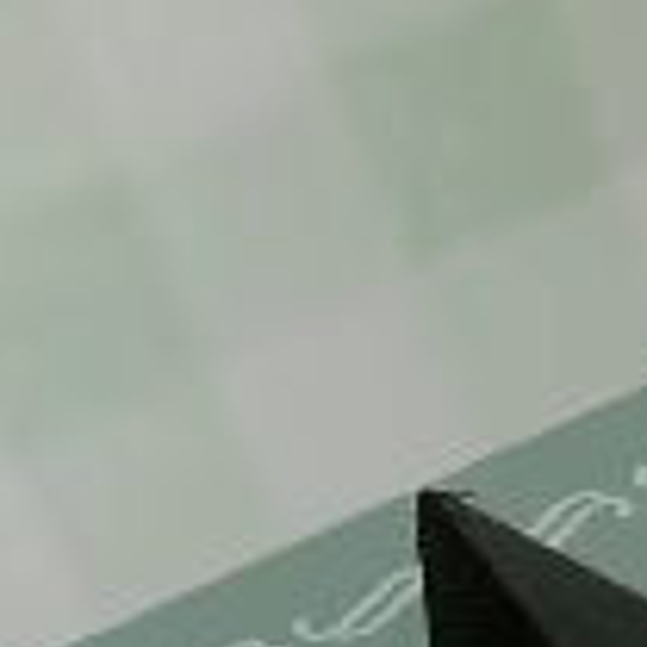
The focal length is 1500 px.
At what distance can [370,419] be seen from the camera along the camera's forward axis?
0.28 meters

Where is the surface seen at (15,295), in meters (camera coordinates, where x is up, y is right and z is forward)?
(0.005, -0.054, 0.259)

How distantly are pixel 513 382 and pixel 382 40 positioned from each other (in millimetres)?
68

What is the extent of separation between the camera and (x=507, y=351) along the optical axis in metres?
0.28

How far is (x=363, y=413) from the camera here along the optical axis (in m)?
0.28

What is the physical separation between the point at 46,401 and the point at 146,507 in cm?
2.8

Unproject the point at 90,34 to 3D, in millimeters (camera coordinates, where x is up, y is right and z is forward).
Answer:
(49, -39, 249)

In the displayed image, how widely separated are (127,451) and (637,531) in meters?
0.10

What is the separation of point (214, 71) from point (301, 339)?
5.1cm

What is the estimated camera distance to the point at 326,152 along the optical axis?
0.861ft

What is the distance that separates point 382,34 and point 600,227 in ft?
0.17

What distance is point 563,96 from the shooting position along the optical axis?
0.27 meters

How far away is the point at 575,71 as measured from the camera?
0.27 m

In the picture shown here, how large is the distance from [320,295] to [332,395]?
0.75 inches

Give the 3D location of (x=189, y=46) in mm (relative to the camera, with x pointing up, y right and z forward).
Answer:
(47, -23, 253)

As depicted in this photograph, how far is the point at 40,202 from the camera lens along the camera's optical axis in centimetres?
25.5

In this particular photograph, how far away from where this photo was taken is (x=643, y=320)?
0.924 ft

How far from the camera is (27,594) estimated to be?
27.4cm
